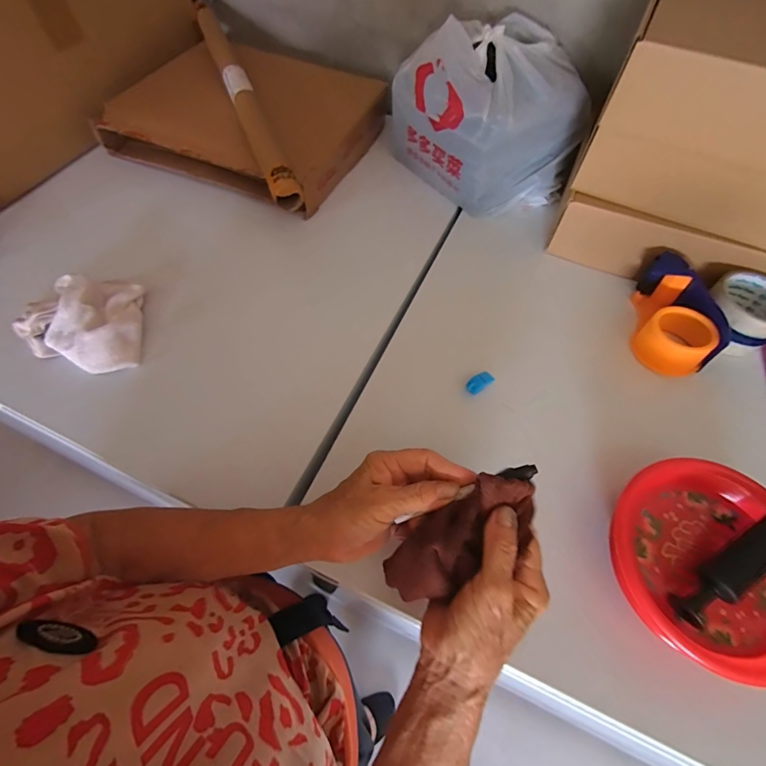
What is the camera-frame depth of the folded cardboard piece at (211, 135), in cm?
65.6
